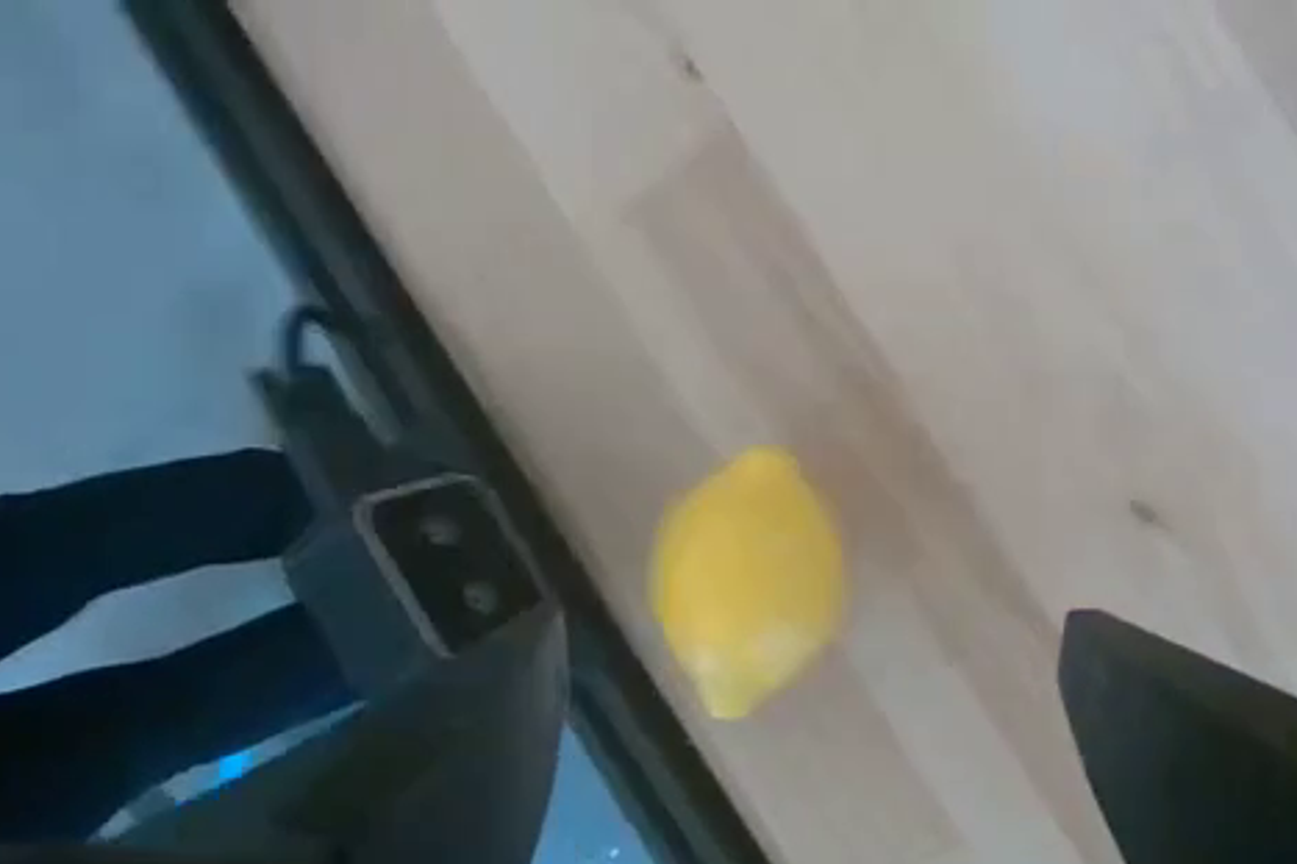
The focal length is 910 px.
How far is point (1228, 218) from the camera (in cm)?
18.0
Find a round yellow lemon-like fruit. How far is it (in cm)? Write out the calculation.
Position in the image: (748, 559)
Endpoints: (692, 493), (803, 666)
Apparent size = √((803 − 692)² + (666 − 493)²) = 206 px
Actual size ≈ 4.4 cm
Depth = focal length × actual size / apparent size = 910 × 4.4 / 206 = 19.4 cm
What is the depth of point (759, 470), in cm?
19.2
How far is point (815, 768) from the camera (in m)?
0.22
